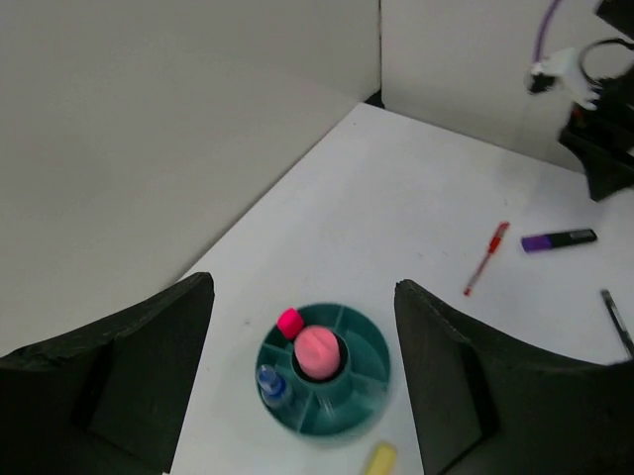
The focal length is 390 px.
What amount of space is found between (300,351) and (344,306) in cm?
10.0

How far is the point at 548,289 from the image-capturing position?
21.25 inches

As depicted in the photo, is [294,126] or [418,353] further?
[294,126]

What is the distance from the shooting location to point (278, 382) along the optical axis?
372 millimetres

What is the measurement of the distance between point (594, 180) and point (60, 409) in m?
0.549

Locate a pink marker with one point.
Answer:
[319,352]

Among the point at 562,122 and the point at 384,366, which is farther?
the point at 562,122

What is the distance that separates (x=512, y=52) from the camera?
2.110 feet

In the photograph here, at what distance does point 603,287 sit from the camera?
1.743 feet

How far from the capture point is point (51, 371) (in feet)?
0.203

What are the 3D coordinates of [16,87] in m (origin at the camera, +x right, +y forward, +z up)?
(-0.264, 0.338, 0.135)

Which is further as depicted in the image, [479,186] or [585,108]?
[479,186]

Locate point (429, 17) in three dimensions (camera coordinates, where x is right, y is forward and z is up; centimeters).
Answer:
(20.0, 68.5, 39.8)

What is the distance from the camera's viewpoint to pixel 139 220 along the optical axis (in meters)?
0.512

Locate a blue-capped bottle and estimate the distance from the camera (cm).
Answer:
(269,381), 36.3 cm

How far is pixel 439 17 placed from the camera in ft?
2.213

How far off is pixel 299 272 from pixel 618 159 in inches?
16.63

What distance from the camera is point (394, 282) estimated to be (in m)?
0.574
